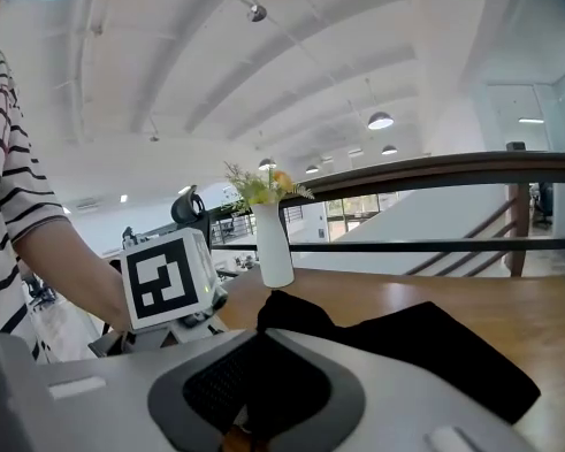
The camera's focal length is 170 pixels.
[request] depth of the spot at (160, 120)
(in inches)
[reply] 118.7 in.
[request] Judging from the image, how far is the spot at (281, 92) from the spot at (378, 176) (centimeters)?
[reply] 422.5 cm.
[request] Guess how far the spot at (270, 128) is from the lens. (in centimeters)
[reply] 477.9 cm.
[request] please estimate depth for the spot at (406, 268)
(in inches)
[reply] 61.5 in.
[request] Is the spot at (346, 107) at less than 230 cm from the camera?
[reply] No.
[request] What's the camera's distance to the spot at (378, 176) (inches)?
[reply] 18.2 in.
